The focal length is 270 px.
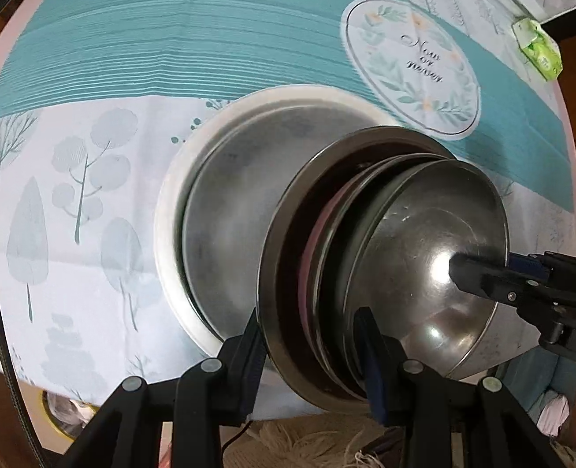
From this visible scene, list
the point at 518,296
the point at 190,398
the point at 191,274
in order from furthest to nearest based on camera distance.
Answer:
the point at 191,274
the point at 518,296
the point at 190,398

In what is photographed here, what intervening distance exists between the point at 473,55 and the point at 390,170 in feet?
1.19

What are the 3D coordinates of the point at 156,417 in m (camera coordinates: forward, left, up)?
(0.062, 0.042, -0.055)

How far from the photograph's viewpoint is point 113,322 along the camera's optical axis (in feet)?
0.54

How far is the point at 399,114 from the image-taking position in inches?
8.70

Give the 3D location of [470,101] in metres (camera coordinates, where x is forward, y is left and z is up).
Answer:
(0.248, -0.218, 0.168)

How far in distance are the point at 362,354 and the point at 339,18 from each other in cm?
29.1

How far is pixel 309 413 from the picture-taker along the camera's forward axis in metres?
0.20

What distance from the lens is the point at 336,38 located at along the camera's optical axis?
20.7 cm

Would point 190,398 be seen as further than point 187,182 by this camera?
No

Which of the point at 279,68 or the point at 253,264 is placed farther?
the point at 279,68

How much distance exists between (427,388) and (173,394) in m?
0.08

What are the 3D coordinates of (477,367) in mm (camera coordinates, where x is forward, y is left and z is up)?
(248, -236, -166)

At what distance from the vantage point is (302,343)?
102 mm

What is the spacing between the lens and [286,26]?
19.6 centimetres

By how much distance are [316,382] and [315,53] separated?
24.6 centimetres

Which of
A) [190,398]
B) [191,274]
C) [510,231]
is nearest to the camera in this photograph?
[190,398]

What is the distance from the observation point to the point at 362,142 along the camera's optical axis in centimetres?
10.9

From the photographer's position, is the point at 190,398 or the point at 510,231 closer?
the point at 190,398

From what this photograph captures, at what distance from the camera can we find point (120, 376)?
16.3 centimetres

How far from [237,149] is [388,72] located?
0.587ft

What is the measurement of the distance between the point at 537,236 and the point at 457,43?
0.31 metres

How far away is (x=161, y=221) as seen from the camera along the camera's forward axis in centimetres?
16.1
